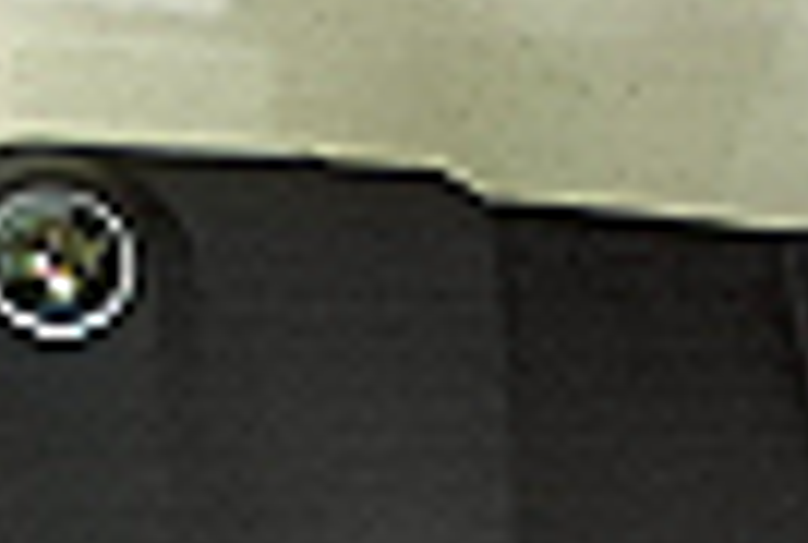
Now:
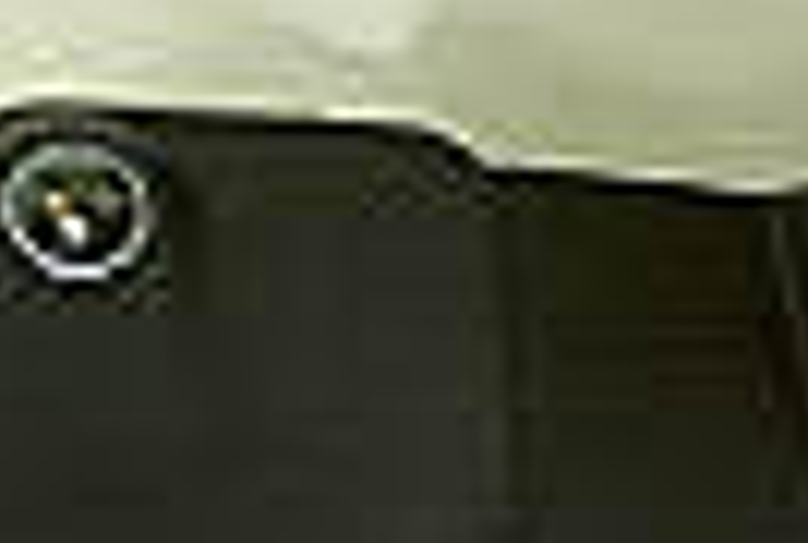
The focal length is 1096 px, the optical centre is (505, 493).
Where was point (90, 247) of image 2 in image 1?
[70, 304]
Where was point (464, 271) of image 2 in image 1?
[468, 326]
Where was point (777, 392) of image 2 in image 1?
[791, 444]
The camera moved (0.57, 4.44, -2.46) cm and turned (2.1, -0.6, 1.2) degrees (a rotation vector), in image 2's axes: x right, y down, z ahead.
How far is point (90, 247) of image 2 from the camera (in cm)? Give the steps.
In image 1: (70, 304)
Lens distortion: small
With the camera's turn undone = (70, 304) rotated by (-2.1, 0.6, -1.2) degrees = (82, 355)
Disparity in y = 355 − 247 = 108 px
Pixels from centre = 355 − 493 = -138 px
Depth = (focal length × move down − pixels from centre × move ahead) ÷ disparity = (1096 × 4.44 − (-138) × (-2.46)) ÷ 108 = (4866.24 − 339.48) ÷ 108 = 4526.76 ÷ 108 = 41.9 cm
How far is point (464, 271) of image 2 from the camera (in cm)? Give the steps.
In image 1: (468, 326)
Lens distortion: small
With the camera's turn undone = (468, 326) rotated by (-2.1, 0.6, -1.2) degrees = (477, 368)
Disparity in y = 368 − 271 = 97 px
Pixels from centre = 368 − 493 = -125 px
Depth = (focal length × move down − pixels from centre × move ahead) ÷ disparity = (1096 × 4.44 − (-125) × (-2.46)) ÷ 97 = (4866.24 − 307.5) ÷ 97 = 4558.74 ÷ 97 = 47.0 cm
